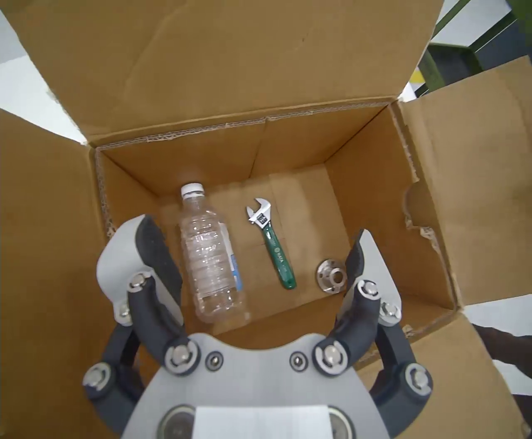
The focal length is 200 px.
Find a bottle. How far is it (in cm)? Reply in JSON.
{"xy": [212, 266], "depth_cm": 24.8}
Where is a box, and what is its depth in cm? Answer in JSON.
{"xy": [291, 174], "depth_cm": 34.0}
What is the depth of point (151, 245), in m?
0.092
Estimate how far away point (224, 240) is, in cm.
26.7
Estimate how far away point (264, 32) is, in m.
0.129
